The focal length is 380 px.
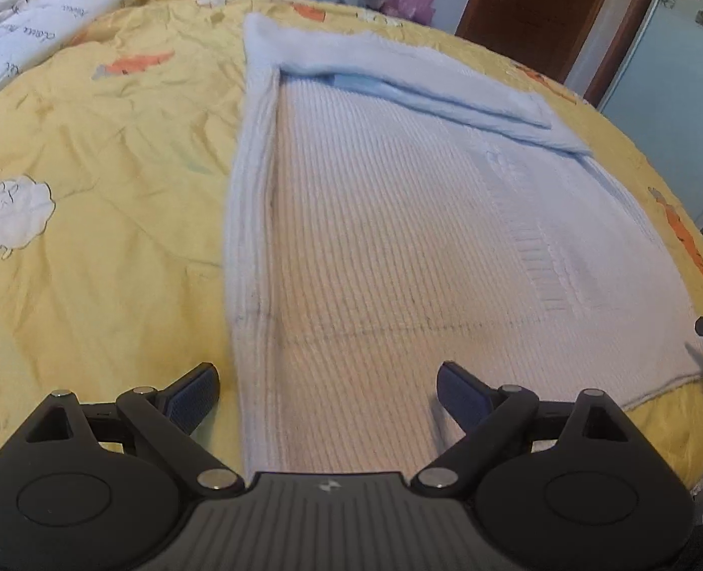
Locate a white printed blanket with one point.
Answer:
(21, 38)

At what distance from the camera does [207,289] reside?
169 mm

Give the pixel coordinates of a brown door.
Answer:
(549, 3)

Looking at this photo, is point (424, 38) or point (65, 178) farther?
point (424, 38)

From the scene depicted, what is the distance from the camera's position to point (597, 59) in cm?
182.0

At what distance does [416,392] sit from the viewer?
0.162m

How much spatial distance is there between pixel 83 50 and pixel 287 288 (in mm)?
398

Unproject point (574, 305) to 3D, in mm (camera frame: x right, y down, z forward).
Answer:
(156, 14, 230)

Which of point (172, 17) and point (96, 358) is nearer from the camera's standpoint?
point (96, 358)

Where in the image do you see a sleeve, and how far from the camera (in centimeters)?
(434, 89), 35.5 centimeters

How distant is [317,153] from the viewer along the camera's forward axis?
24.8 centimetres

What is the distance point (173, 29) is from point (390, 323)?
0.448m

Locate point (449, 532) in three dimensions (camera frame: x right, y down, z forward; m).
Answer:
(0.016, 0.038, 0.048)

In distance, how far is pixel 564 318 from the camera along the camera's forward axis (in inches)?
8.63

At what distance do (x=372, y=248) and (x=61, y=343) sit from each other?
166mm

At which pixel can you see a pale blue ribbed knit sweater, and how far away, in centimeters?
(383, 244), 20.9 centimeters

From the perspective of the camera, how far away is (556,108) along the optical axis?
0.577m

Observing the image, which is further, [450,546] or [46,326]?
[46,326]

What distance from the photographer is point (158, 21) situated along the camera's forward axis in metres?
0.351

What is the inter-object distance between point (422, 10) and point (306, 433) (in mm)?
2265

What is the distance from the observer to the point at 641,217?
35.8 cm
